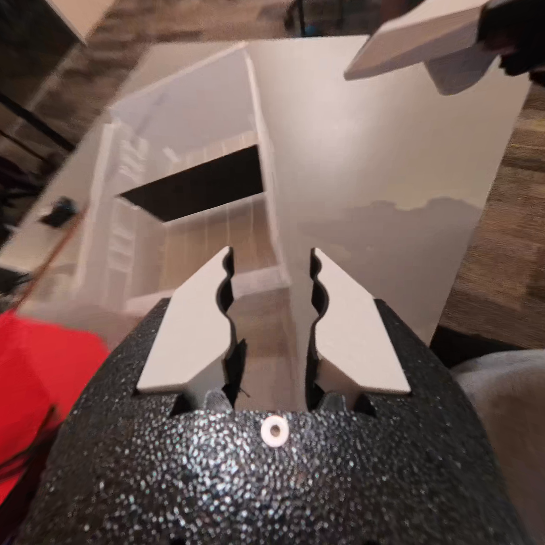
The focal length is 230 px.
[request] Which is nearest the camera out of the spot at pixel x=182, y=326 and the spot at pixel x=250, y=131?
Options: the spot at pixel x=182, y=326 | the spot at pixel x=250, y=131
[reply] the spot at pixel x=182, y=326
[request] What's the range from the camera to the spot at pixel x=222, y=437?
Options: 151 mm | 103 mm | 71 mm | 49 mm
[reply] 49 mm
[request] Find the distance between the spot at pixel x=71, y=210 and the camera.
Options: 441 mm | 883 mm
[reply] 441 mm
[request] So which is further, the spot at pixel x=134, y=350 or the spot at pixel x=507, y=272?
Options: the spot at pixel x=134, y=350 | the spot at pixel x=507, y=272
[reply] the spot at pixel x=507, y=272
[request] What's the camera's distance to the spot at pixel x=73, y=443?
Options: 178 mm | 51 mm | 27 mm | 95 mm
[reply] 51 mm
